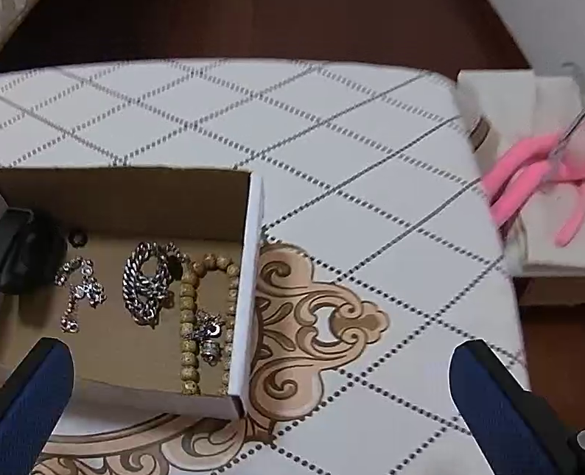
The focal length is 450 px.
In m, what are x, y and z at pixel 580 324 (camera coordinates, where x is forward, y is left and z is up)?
(0.731, -0.552, -0.171)

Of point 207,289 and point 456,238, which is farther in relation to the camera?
point 456,238

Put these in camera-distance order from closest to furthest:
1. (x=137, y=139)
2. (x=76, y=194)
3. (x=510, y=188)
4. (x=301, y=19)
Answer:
(x=76, y=194), (x=137, y=139), (x=510, y=188), (x=301, y=19)

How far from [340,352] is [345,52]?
102.2cm

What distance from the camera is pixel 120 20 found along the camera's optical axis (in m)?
1.161

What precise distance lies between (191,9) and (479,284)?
1.221m

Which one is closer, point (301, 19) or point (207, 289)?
point (207, 289)

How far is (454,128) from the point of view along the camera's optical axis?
1.176ft

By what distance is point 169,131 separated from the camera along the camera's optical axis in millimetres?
344

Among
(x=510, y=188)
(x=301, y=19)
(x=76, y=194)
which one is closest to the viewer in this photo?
(x=76, y=194)

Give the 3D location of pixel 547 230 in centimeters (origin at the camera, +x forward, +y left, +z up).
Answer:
(60.4, -38.1, 0.6)

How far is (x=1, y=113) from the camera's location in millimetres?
352

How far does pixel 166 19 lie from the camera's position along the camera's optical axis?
1167 mm

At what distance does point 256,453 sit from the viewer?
0.228 m

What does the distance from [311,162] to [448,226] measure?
11.0 cm

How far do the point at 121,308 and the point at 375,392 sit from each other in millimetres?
160

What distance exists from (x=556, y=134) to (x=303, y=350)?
67.5 centimetres

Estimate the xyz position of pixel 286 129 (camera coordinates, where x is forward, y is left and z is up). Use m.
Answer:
(0.349, 0.004, 0.084)

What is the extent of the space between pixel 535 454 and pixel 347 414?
0.599 feet

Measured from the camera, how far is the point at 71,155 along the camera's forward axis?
32.7cm

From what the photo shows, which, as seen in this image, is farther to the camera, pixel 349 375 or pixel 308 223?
pixel 308 223

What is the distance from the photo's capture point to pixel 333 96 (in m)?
0.371

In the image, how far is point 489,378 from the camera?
9.0 cm
